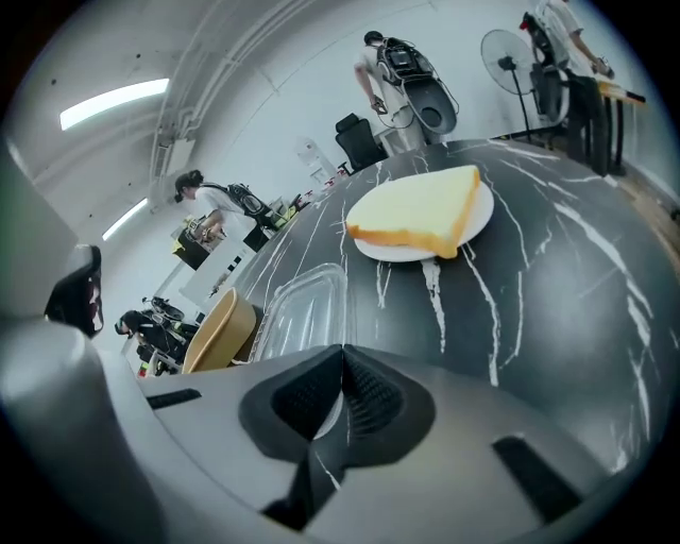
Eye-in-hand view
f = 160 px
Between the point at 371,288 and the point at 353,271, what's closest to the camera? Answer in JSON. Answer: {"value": "point at 371,288"}
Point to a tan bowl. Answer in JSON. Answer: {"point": [218, 329]}
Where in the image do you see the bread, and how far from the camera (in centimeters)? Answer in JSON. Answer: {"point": [420, 211], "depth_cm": 12.0}
